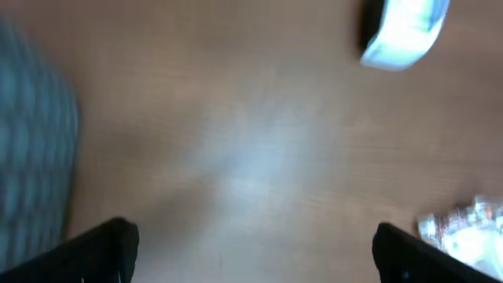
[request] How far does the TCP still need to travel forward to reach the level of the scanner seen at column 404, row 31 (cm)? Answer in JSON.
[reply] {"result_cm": 32.0}
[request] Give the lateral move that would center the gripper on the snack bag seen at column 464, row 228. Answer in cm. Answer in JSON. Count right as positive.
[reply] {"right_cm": 31.6}
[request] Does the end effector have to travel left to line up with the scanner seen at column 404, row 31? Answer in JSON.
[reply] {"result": false}
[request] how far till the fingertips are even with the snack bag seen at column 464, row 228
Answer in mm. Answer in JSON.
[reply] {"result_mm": 212}
